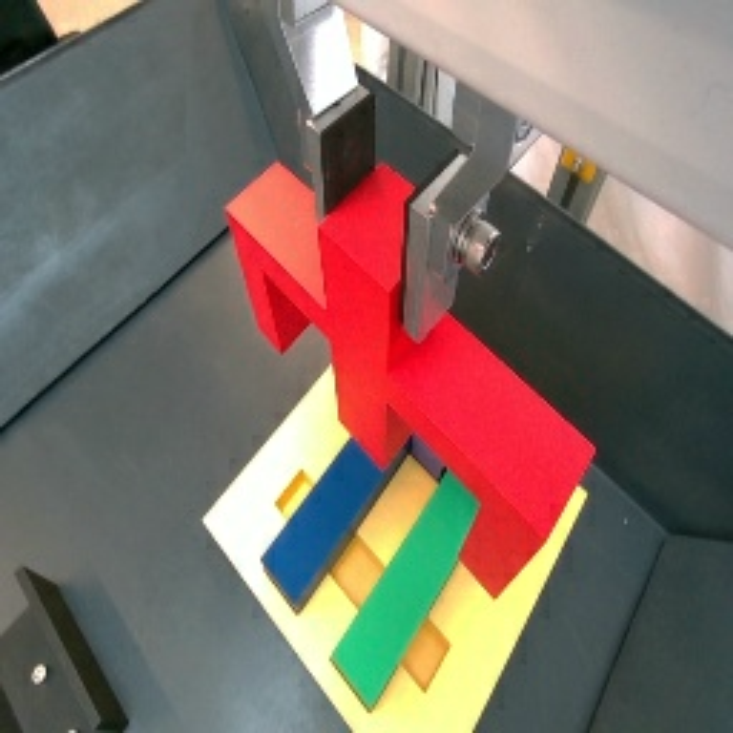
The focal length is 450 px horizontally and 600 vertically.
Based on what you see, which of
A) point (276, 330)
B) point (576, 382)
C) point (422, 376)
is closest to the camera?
point (422, 376)

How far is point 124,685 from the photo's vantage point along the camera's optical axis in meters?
0.362

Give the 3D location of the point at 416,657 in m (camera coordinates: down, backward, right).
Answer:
(0.162, -0.330, 0.043)

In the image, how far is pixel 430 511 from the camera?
34.1 cm

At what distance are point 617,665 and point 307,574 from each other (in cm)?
26.3

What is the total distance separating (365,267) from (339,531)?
23.0cm

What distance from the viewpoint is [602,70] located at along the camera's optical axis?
61 millimetres

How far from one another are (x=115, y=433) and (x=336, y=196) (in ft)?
1.313

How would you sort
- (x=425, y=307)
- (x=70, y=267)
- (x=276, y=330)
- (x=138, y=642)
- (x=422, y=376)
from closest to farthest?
(x=425, y=307), (x=422, y=376), (x=276, y=330), (x=138, y=642), (x=70, y=267)

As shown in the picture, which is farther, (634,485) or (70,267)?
(70,267)

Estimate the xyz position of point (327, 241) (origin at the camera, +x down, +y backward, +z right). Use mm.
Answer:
(-30, -142, -10)

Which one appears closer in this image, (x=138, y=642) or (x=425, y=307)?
(x=425, y=307)

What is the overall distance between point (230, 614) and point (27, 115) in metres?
0.424

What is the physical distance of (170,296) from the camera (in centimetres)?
52.2

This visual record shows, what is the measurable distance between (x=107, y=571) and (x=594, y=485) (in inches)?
18.13

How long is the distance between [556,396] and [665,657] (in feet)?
0.594

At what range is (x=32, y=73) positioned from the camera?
0.450 meters

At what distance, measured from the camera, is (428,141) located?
41.2 centimetres

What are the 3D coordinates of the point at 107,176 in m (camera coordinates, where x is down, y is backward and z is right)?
(-0.157, -0.488, -0.277)

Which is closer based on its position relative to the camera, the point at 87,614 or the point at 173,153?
the point at 87,614

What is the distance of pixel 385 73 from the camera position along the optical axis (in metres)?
0.771

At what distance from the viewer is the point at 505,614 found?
0.336 meters

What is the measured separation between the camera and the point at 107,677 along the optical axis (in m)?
0.364
